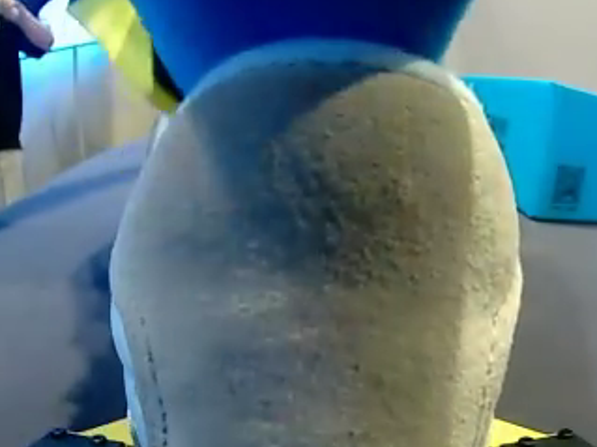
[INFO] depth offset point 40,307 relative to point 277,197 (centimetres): 15.5
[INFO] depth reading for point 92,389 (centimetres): 14.6
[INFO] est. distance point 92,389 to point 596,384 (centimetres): 23.4
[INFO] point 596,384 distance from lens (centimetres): 13.6
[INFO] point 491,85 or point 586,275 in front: point 586,275
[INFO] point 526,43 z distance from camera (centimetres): 148.6
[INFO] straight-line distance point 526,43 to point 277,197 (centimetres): 197.7
